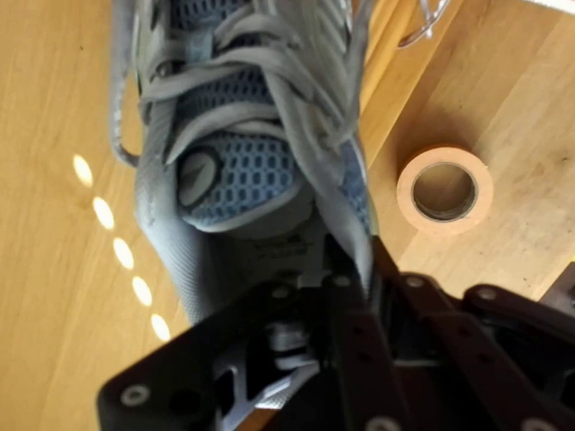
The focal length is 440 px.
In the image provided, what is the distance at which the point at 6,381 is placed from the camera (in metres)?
0.343

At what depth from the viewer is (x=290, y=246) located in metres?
0.151

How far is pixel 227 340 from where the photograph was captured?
99 millimetres

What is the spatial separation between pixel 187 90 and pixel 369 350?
0.097 metres

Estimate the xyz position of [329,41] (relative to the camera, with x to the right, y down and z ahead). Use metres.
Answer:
(0.014, -0.058, 0.148)

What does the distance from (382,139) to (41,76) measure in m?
0.208

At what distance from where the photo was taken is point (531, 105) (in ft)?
1.877

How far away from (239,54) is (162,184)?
47 mm

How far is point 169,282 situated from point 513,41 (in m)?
0.521

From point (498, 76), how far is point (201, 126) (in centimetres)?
54.7

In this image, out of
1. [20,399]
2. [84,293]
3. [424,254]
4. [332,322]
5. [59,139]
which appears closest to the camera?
[332,322]

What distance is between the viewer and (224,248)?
147mm

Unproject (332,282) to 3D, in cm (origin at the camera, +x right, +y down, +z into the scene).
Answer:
(1.3, 2.0, 12.8)

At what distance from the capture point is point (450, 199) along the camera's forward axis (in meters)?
0.617

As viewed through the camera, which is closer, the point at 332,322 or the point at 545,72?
the point at 332,322

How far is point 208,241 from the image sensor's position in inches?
5.71

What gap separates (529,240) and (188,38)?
1.989ft

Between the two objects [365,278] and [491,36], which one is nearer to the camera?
[365,278]

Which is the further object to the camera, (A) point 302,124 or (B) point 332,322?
(A) point 302,124

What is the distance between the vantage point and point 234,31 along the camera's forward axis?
0.453 ft

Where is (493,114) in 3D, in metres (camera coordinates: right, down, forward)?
(0.268, -0.133, 0.586)

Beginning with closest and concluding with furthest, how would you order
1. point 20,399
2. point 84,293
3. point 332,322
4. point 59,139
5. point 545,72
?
1. point 332,322
2. point 59,139
3. point 84,293
4. point 20,399
5. point 545,72

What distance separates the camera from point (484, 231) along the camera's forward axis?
2.066 ft
